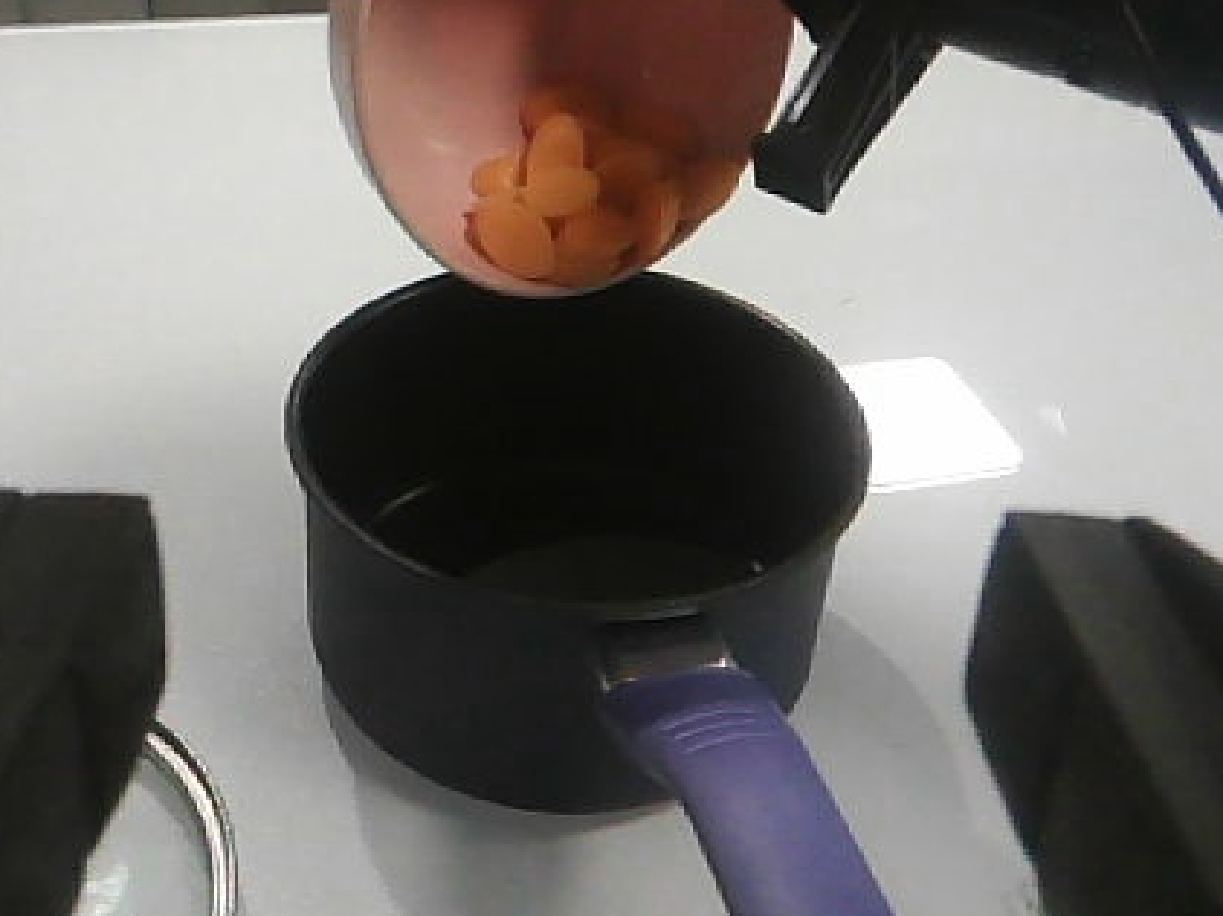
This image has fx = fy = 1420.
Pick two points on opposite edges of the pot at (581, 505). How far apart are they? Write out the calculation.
Physical span ~ 13.9 cm
Opposite edges: (337, 698), (817, 635)
Apparent span = sqrt((817 - 337)**2 + (698 - 635)**2) = 484 px
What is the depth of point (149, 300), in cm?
61.4
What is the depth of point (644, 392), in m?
0.495
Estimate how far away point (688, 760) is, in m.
0.300
